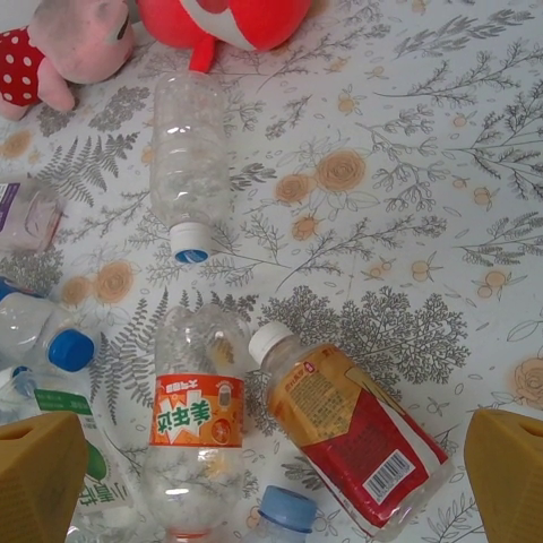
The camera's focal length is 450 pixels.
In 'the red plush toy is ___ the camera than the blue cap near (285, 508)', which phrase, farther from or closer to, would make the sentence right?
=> Farther from.
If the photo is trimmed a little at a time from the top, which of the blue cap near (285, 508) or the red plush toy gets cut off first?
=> The red plush toy.
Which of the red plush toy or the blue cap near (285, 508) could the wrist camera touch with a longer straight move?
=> The red plush toy.
